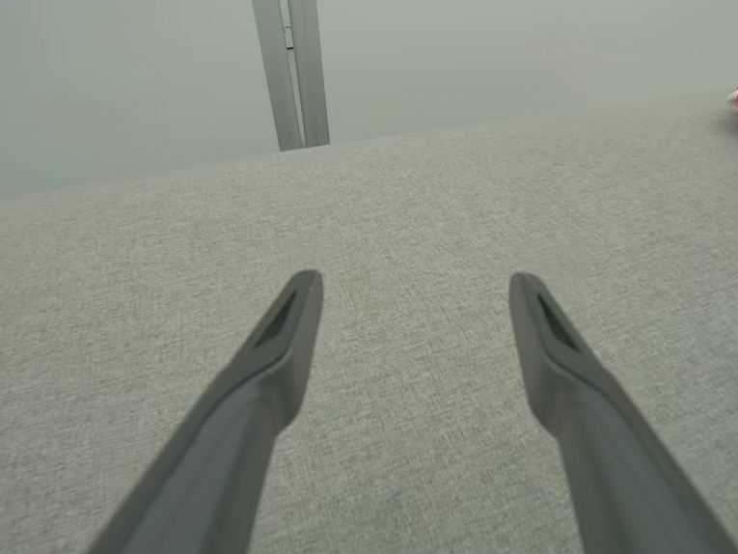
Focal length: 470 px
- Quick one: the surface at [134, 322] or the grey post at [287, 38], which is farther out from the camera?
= grey post at [287, 38]
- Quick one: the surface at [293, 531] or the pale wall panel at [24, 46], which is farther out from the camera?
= pale wall panel at [24, 46]
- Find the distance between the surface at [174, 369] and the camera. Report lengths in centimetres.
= 21
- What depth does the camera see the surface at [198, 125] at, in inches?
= 26
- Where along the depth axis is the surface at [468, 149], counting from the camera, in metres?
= 0.38
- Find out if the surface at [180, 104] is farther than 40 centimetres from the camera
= yes
